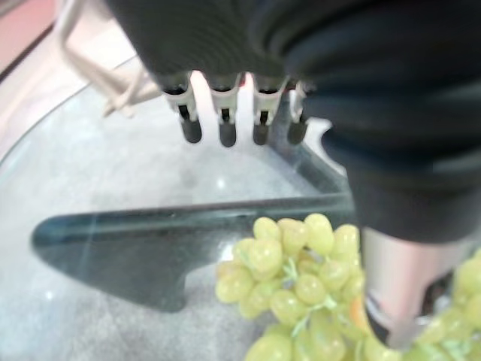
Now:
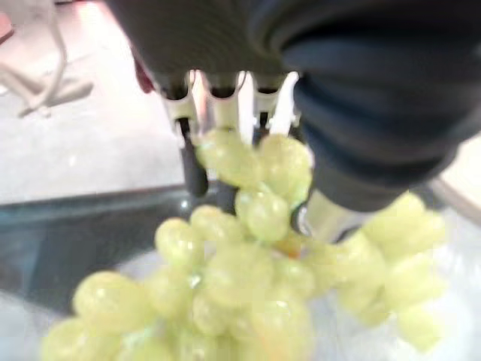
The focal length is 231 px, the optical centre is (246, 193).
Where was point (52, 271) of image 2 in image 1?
[152, 296]
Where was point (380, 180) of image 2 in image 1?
on the gripper
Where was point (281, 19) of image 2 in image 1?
on the gripper
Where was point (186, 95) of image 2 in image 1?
on the gripper
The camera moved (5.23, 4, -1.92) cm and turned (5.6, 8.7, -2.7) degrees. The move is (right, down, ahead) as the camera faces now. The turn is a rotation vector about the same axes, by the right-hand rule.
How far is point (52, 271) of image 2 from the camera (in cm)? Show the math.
Match in image 1: (152, 296)
Lens distortion: small
Corrected for the turn = (152, 296) rotated by (-5.6, -8.7, 2.7) degrees = (95, 328)
Shift in y = 328 - 271 = 57 px
Pixels from centre = 328 - 193 = 135 px
Depth = (focal length * move down - pixels from centre * move ahead) / shift = (231 * 4 - 135 * (-1.92)) / 57 = (924 - (-259.2)) / 57 = 1183.2 / 57 = 20.8 cm
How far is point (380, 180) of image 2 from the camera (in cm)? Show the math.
Match in image 1: it moves with the camera, so can't triangulate
Depth by eye ≈ 5.6 cm
